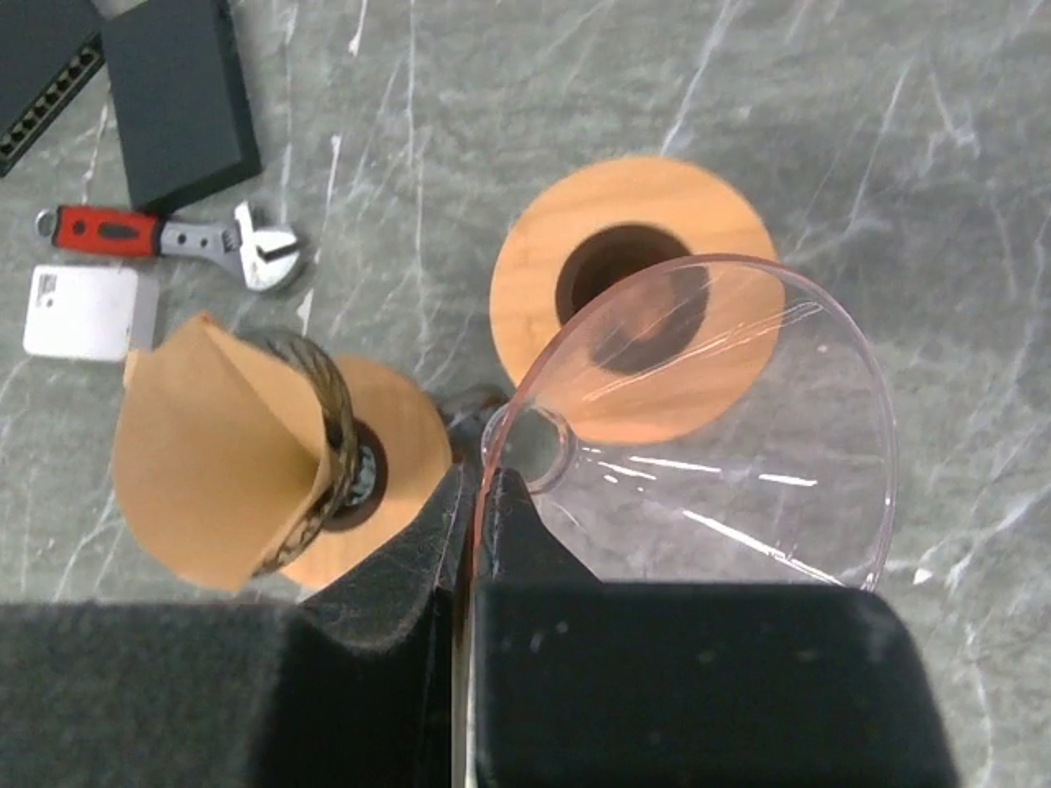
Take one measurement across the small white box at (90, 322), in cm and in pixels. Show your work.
Physical size ≈ 6.9 cm
Endpoints: (88, 358), (94, 266)
Size in the image = √((94 − 88)² + (358 − 266)²) = 92 px
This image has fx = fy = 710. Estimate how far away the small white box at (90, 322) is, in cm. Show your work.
Depth = focal length × physical size ÷ size in the image = 710 × 6.9 ÷ 92 = 53.2 cm
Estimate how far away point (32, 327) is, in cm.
54.5
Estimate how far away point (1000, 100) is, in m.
0.390
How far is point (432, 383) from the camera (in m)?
0.471
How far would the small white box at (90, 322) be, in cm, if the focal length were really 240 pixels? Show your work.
Depth = focal length × physical size ÷ size in the image = 240 × 6.9 ÷ 92 = 18.0 cm
